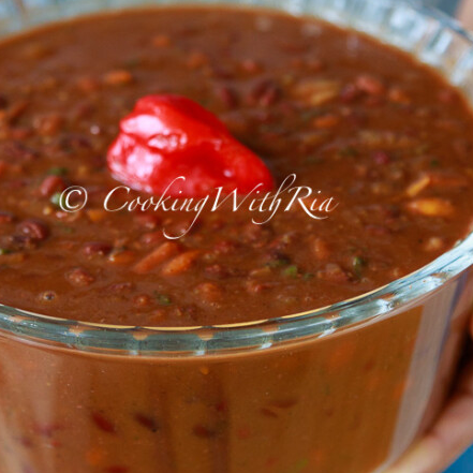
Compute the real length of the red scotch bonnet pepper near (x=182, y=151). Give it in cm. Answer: About 5.1 cm.
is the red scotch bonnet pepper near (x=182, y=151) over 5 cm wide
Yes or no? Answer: No
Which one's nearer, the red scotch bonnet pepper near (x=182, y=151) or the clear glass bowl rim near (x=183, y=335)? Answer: Going with the clear glass bowl rim.
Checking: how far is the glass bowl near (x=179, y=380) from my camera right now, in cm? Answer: 41.3 cm.
